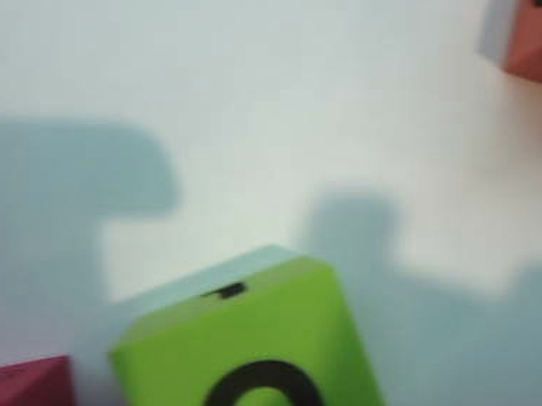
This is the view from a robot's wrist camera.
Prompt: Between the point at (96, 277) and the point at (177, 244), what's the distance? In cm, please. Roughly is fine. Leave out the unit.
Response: 2

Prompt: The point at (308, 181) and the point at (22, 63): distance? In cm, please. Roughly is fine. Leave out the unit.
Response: 8

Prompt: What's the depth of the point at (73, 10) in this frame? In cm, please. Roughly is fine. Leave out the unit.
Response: 19

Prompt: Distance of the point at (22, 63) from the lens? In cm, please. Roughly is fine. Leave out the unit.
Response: 19

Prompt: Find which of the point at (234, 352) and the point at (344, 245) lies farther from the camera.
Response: point at (344, 245)

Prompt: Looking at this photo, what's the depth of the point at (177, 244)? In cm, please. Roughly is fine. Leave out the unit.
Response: 19

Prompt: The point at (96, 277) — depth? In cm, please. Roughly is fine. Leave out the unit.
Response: 18

